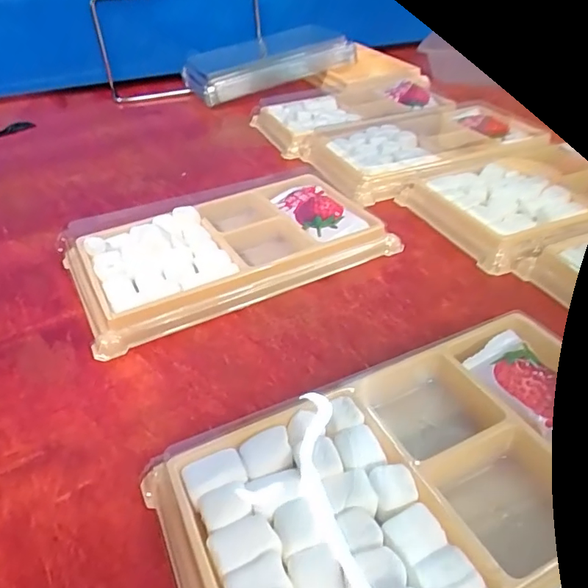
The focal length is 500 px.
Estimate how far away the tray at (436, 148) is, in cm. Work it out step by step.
Endpoints: (323, 178), (548, 133)
Actual size ≈ 14.2 cm
Size in the image = √((548 − 323)² + (178 − 133)²) = 229 px
Distance = focal length × actual size / size in the image = 500 × 14.2 / 229 = 31.0 cm
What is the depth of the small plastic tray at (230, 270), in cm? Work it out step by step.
Endpoints: (91, 353), (400, 238)
Actual size ≈ 15.2 cm
Size in the image = √((400 − 91)² + (353 − 238)²) = 330 px
Distance = focal length × actual size / size in the image = 500 × 15.2 / 330 = 23.0 cm
